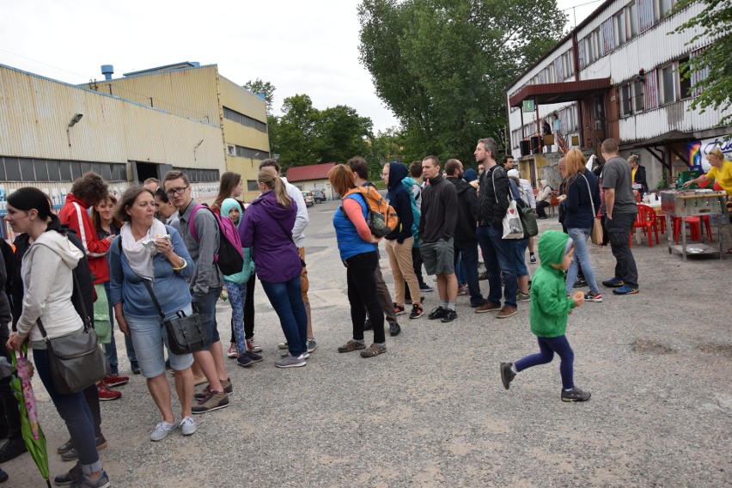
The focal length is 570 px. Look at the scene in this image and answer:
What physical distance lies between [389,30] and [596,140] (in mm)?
31041

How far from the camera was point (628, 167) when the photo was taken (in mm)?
7492

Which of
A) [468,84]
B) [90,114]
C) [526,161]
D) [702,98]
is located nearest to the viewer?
[702,98]

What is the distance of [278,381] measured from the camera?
5.30m

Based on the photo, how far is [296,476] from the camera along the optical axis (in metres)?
3.50

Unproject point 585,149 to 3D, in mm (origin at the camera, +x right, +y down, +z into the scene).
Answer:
(10782, -4663, 28188)

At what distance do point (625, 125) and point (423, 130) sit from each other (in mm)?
28521

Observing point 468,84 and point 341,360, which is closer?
point 341,360

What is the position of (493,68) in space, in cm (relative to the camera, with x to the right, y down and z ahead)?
(1061, -1461, 4772)

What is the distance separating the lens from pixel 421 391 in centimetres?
472

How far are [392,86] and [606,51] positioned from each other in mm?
28314

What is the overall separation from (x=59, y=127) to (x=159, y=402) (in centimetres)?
2470

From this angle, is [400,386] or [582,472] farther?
[400,386]

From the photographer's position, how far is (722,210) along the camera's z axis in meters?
9.44

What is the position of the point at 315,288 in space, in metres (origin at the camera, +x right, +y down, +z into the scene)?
(-0.90, 0.79, 10.23)

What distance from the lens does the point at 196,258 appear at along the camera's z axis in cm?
489

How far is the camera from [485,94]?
1845 inches

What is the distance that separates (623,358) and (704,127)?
59.0 ft

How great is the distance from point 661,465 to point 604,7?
27.2 meters

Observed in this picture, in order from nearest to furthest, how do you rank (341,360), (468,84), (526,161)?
(341,360) → (526,161) → (468,84)

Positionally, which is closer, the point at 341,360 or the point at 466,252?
the point at 341,360

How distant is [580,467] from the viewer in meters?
3.30

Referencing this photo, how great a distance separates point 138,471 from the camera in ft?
12.4
